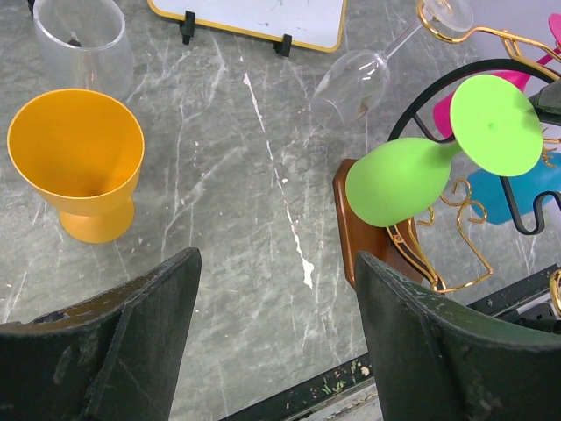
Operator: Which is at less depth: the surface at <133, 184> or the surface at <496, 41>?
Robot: the surface at <133, 184>
